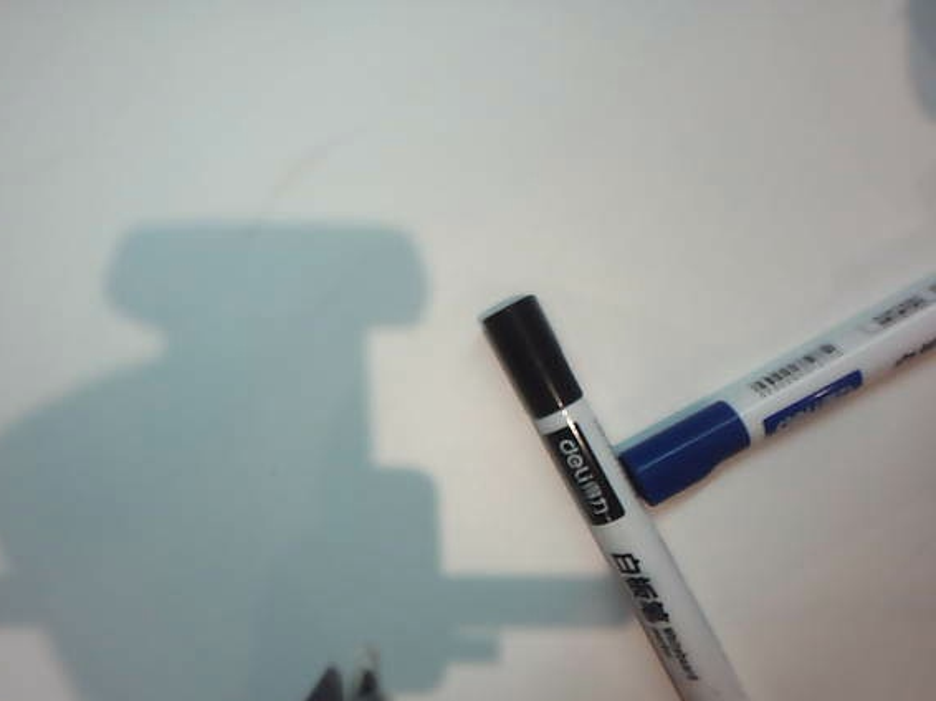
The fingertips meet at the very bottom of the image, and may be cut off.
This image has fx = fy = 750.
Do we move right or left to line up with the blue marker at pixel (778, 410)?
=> Right.
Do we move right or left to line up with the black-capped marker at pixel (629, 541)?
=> Right.
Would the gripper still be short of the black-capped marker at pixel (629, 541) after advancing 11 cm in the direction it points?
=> No.
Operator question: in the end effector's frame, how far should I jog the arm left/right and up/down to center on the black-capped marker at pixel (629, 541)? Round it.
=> Right: 6 cm and down: 5 cm.
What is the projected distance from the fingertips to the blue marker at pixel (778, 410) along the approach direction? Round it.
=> 10 cm.
